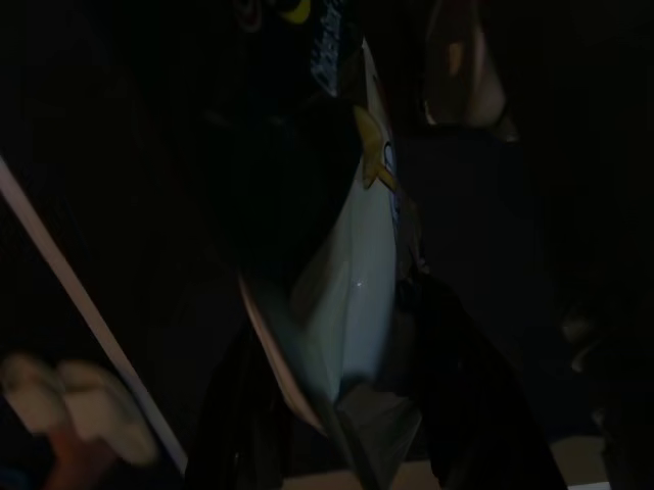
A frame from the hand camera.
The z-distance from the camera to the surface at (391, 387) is 75 mm.
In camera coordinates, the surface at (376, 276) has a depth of 71 mm.
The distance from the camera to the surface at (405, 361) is 79 mm.
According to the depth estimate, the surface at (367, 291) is 69 mm from the camera.
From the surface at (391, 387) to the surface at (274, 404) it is 22 mm.
